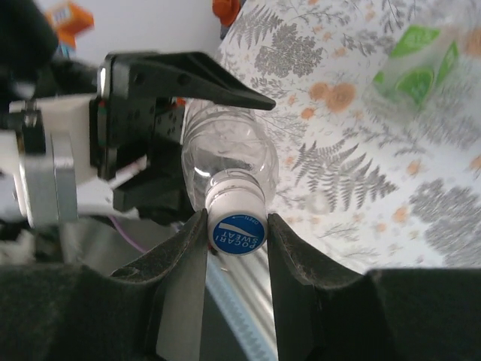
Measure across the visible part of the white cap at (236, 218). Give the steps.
Physical size ≈ 3.9 cm
Edge pixels: (234, 178), (239, 255)
Size in pixels = √((239 - 234)² + (255 - 178)²) = 77 px
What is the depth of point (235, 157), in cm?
18.2
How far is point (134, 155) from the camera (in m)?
0.234
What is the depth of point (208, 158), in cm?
18.3
